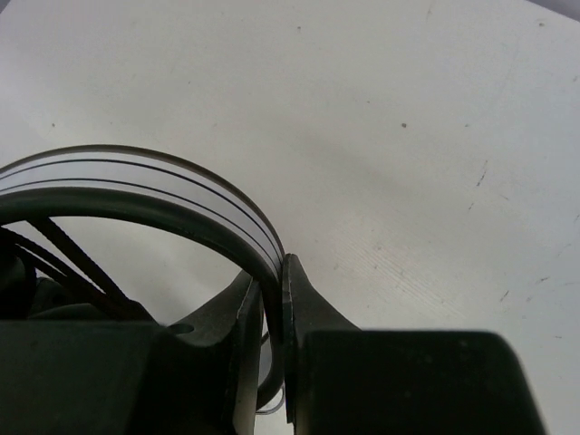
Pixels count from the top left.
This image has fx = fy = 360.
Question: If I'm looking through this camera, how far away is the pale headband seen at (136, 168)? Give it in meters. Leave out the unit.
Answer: 0.095

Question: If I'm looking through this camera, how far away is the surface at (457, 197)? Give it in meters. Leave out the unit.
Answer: 0.417

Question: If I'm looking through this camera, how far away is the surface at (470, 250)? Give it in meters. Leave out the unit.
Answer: 0.404

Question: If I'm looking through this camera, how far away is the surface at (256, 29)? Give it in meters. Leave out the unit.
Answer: 0.514

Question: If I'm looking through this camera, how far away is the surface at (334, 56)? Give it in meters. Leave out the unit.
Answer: 0.481

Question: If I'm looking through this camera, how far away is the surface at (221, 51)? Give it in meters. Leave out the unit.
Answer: 0.519

